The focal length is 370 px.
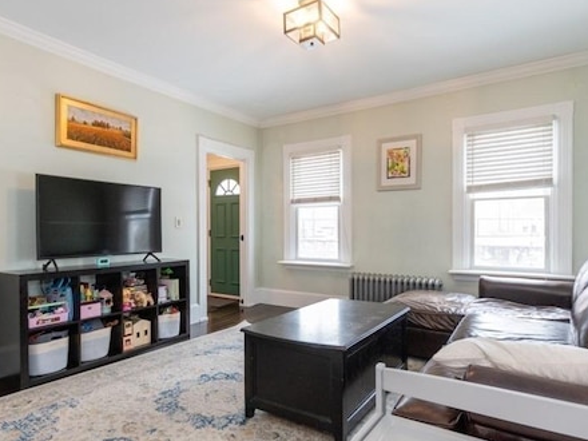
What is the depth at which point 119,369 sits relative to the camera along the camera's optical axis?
113 inches

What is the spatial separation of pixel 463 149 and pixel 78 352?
13.3 ft

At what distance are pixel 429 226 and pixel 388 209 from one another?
516mm

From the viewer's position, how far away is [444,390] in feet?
3.30

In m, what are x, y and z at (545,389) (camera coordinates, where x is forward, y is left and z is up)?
(1.06, -0.71, -0.48)

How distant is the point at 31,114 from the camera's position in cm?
298

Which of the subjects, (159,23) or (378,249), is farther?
(378,249)

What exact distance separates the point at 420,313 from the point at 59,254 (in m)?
2.94

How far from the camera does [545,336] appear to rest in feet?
7.36

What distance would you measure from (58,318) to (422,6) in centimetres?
351

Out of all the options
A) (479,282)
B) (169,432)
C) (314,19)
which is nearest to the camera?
(169,432)

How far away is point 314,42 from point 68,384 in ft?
9.73

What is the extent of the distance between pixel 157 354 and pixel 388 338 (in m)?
2.01

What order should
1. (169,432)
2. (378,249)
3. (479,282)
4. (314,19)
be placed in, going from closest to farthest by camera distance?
(169,432), (314,19), (479,282), (378,249)

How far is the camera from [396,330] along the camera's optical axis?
2.60 meters

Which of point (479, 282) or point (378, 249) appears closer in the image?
point (479, 282)

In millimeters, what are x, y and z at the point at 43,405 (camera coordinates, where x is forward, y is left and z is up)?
(2271, 1562, -1154)

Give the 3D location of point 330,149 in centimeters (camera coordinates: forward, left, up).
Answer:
(485, -47, 93)

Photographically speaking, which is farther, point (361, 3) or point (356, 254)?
point (356, 254)

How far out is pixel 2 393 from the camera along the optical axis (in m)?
2.46

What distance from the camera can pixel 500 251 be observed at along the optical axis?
3.83 metres

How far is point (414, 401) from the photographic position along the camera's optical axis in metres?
1.22

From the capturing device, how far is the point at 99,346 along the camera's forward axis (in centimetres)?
298
